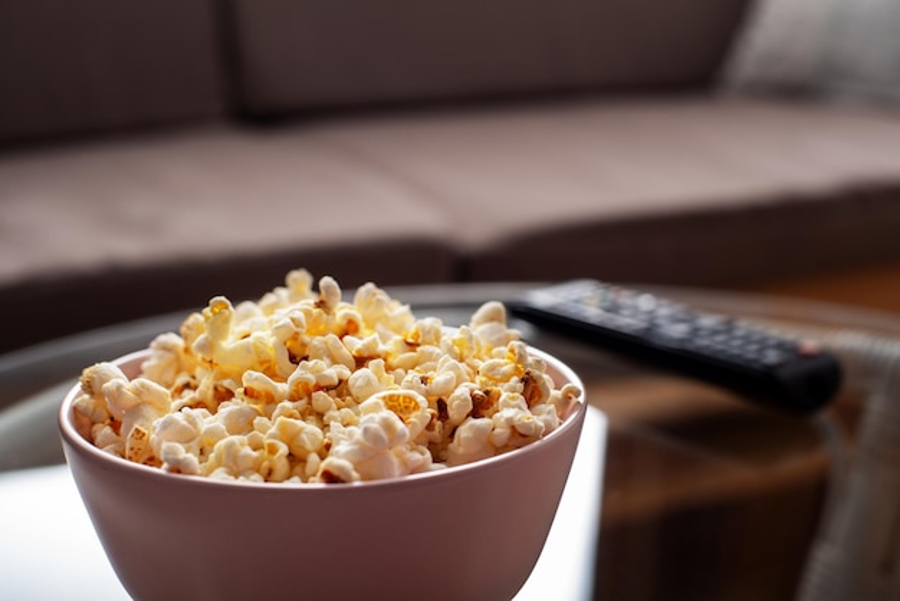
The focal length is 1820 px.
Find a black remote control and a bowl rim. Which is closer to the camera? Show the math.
Black remote control: pixel (689, 342), depth ≈ 79.9 cm
Bowl rim: pixel (317, 488), depth ≈ 50.6 cm
Compare the depths: 50.6 < 79.9
Answer: bowl rim
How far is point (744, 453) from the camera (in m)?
0.84
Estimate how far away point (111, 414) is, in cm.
55.9
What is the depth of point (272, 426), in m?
0.53
